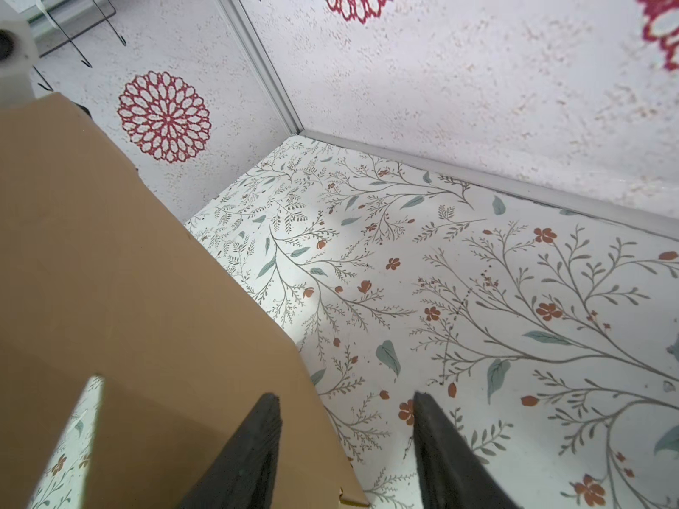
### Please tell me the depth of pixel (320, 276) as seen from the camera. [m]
0.363 metres

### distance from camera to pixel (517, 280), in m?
0.251 metres

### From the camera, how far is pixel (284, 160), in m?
0.638 metres

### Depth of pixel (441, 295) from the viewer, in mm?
274 millimetres

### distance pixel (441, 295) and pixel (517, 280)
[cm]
6.6 centimetres

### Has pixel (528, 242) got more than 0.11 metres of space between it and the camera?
yes

